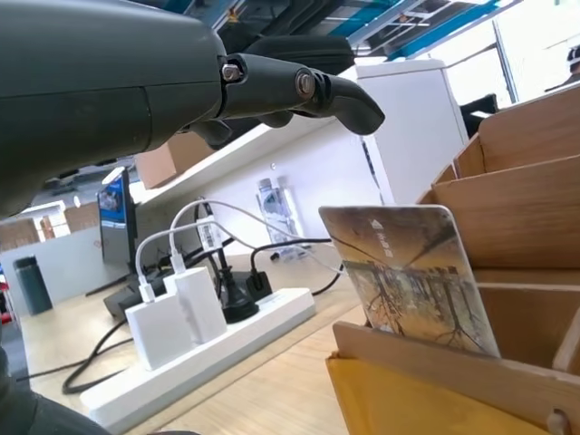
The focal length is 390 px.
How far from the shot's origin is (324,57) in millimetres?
598

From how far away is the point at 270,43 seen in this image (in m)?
0.557

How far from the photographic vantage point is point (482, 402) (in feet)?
0.391

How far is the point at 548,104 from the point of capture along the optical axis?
0.212 meters

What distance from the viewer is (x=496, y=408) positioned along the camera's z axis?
0.379ft

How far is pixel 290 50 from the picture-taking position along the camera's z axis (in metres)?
0.566

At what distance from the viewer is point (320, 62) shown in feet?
1.954
